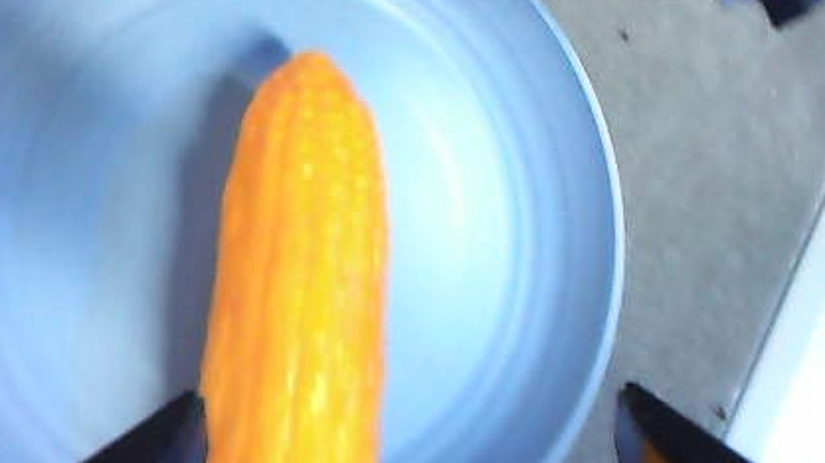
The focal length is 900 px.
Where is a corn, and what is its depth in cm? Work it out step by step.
Location: (291, 355)
Endpoints: (208, 325), (384, 338)
Apparent size = √((384 − 208)² + (338 − 325)²) = 176 px
Physical size ≈ 4.5 cm
Distance = focal length × physical size ÷ apparent size = 900 × 4.5 ÷ 176 = 23.0 cm
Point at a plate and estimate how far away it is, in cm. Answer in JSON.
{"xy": [44, 117], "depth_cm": 24.7}
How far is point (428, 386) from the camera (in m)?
0.28
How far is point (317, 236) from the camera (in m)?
0.23
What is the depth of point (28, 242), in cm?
24.2
